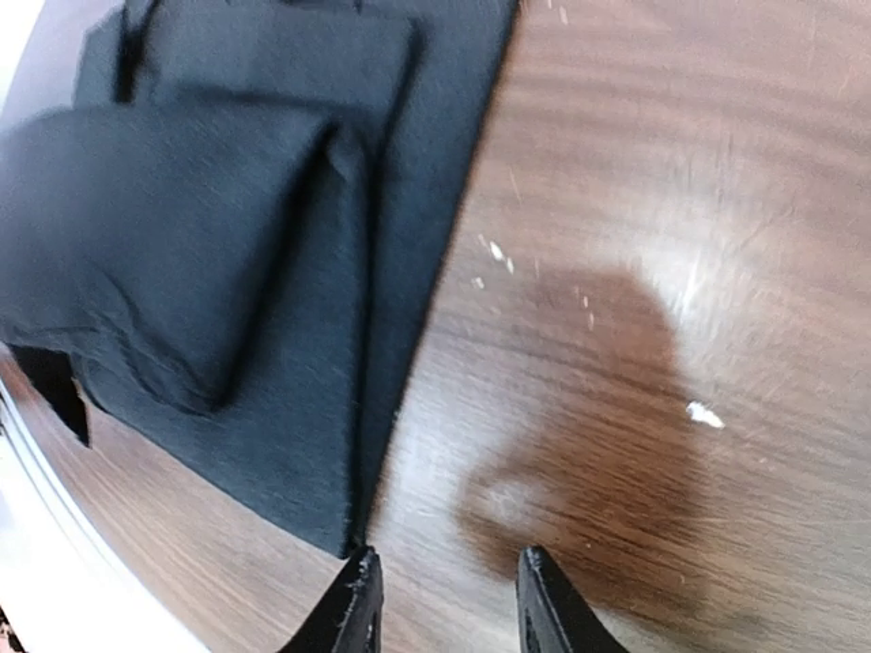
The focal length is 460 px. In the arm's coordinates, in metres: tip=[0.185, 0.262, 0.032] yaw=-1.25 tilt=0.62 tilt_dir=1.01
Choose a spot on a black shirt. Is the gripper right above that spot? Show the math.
Black shirt: at (245, 272)
Spot straight below the gripper: (484, 535)
Gap right in the image ≈ -0.060 m
Gap up in the image ≈ 0.072 m
Image right, in the arm's axes = (cos(yaw), sin(yaw)) = (cos(-1.25), sin(-1.25)) = (0.315, -0.949)
Image up, in the arm's axes = (-sin(yaw), cos(yaw)) = (0.949, 0.315)
Move = gap right × image right + gap up × image up = -0.060 × (0.315, -0.949) + 0.072 × (0.949, 0.315) = (0.049, 0.080) m
New position = tip + move = (0.185, 0.262) + (0.049, 0.080) = (0.234, 0.342) m
Distance to move = √(0.049² + 0.080²) = 0.094 m
Lined up (within 0.02 m)? 0.094 ≥ 0.02, so no
